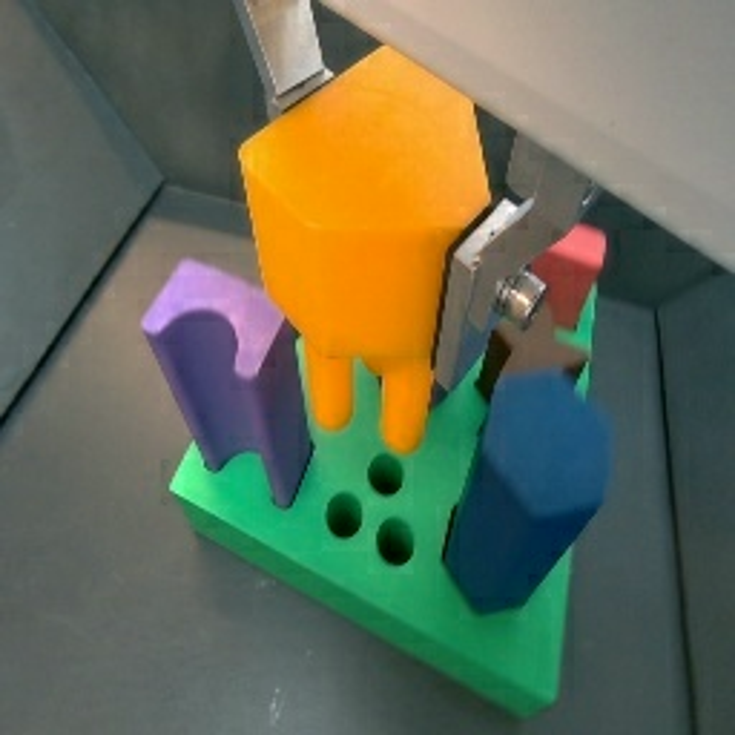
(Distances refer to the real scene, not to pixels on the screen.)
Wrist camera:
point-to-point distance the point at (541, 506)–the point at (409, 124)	107 millimetres
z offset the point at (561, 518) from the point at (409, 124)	30 millimetres
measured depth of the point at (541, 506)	158 millimetres
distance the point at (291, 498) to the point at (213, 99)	301 millimetres
